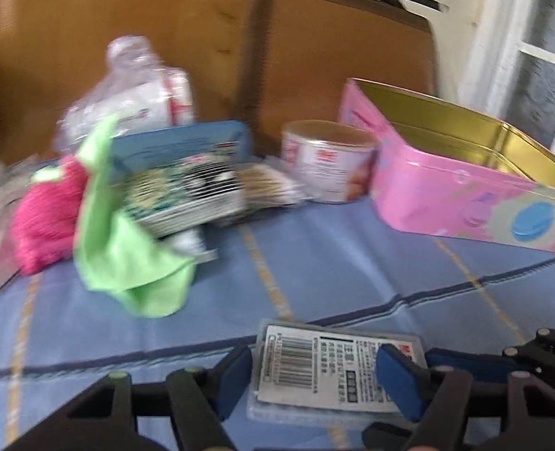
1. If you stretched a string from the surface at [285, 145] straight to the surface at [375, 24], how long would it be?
34.3 cm
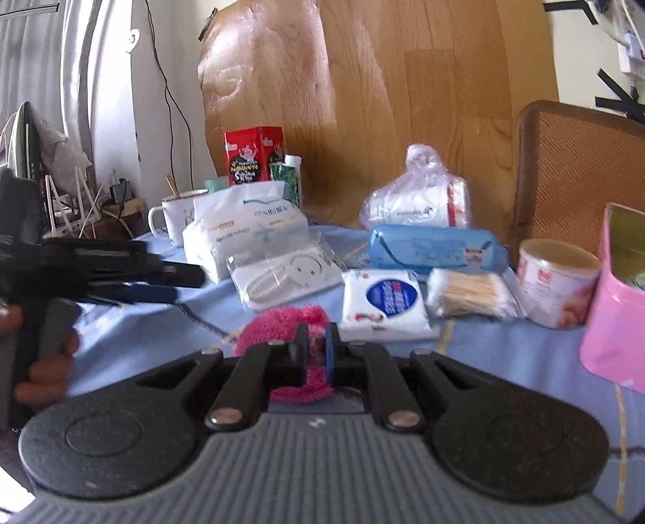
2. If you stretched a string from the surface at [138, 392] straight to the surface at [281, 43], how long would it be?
65.9 cm
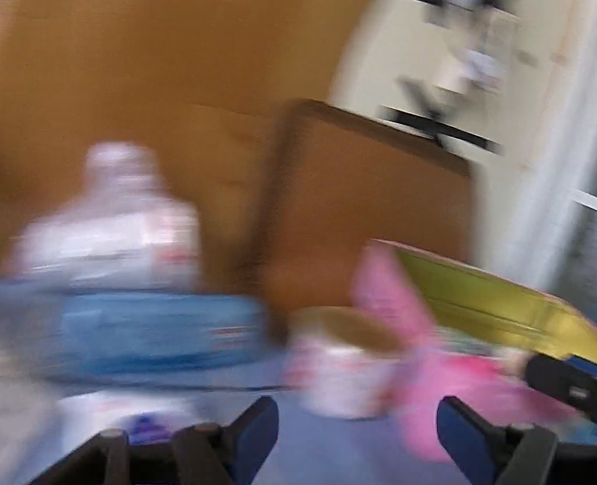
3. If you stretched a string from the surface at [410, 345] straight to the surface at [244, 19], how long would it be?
38.6 cm
